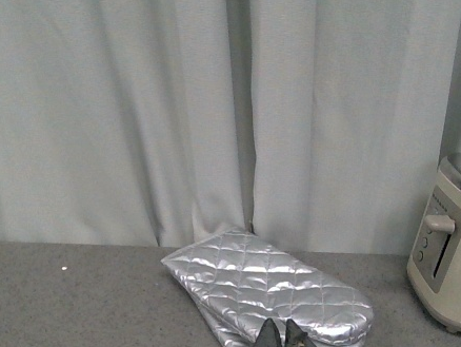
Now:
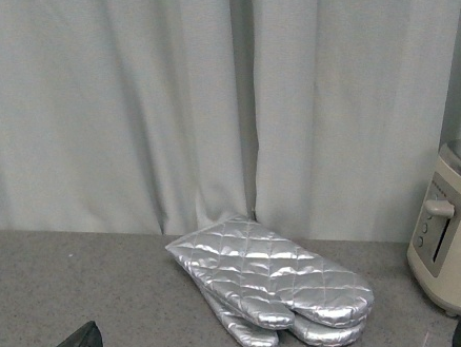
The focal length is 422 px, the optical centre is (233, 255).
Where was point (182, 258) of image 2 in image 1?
[178, 272]
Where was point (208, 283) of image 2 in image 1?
[205, 298]
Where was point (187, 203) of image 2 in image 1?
[184, 214]
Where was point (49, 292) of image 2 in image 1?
[42, 307]
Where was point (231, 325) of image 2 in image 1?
[227, 342]
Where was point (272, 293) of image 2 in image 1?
[269, 309]
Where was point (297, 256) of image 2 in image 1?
[295, 270]
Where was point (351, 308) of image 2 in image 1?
[350, 325]
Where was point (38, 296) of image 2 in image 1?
[30, 311]
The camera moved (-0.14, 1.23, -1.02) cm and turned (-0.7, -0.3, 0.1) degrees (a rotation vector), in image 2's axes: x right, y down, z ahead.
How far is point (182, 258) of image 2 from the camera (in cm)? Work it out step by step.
Same point in image 1: (178, 272)
Lens distortion: small
Corrected for the turn = (178, 272) rotated by (0.7, 0.3, -0.1) degrees = (180, 267)
Disparity in y = 267 − 258 = 9 px, too small to triangulate
Depth ≈ 57.4 cm
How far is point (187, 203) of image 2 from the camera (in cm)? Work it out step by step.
Same point in image 1: (184, 214)
Lens distortion: small
Corrected for the turn = (184, 214) rotated by (0.7, 0.3, -0.1) degrees = (186, 209)
Disparity in y = 209 − 203 = 6 px, too small to triangulate
Depth ≈ 67.6 cm
